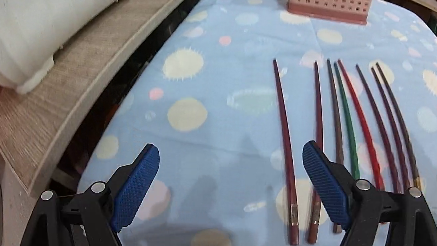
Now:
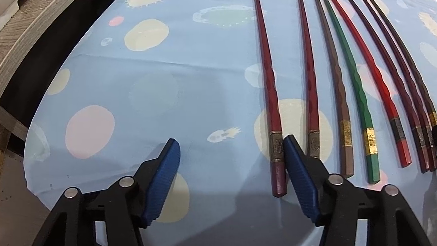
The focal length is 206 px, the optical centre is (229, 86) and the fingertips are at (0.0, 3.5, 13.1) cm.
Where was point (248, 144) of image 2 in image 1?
[271, 213]
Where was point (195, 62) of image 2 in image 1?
[230, 146]
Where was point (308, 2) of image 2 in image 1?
[323, 82]
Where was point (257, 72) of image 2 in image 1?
[280, 157]
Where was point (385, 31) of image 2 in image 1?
[387, 104]
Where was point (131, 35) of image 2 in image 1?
[173, 113]
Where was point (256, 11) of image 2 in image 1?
[278, 95]
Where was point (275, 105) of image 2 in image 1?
[293, 183]
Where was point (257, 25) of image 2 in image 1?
[279, 111]
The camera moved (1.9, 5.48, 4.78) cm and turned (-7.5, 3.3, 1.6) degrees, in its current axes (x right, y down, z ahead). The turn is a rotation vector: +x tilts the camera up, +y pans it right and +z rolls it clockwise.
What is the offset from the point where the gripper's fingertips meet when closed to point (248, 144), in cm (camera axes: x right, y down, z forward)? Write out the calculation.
In image 1: (271, 213)
Lens distortion: too large to triangulate
Depth: about 12.3 cm
Right of the camera = (x - centre x) * depth / focal length = (248 - 229) * 12.3 / 206 = 1.1 cm
Down from the camera = (y - centre y) * depth / focal length = (144 - 86) * 12.3 / 206 = 3.5 cm
From the fingertips = (right, down, depth) - fingertips = (1.1, 3.5, 12.3) - (0.0, 3.5, 13.1) = (1.1, 0.0, -0.8) cm
Between the fingers? yes
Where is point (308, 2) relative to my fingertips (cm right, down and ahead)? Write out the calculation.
In image 1: (323, 82)
Lens distortion: too large to triangulate
Depth: about 21.2 cm
Right of the camera: about 9.1 cm
Down from the camera: about -9.7 cm
From the fingertips = (right, down, depth) - fingertips = (9.1, -9.7, 21.2) - (0.0, 3.5, 13.1) = (9.1, -13.2, 8.1) cm
Between the fingers? no
